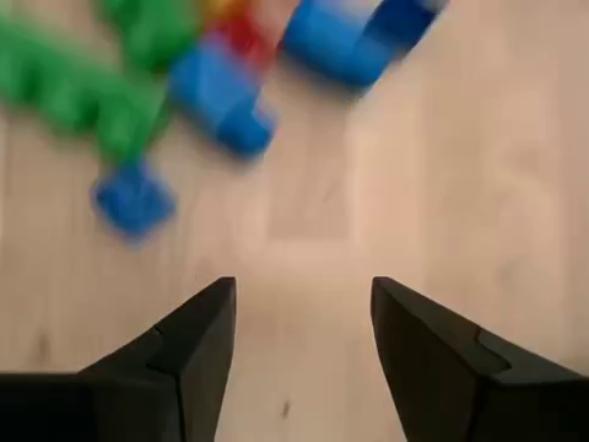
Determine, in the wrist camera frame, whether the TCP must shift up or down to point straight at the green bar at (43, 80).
up
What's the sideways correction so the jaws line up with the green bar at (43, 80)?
left 0.12 m
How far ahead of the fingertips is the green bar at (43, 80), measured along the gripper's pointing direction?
about 0.11 m
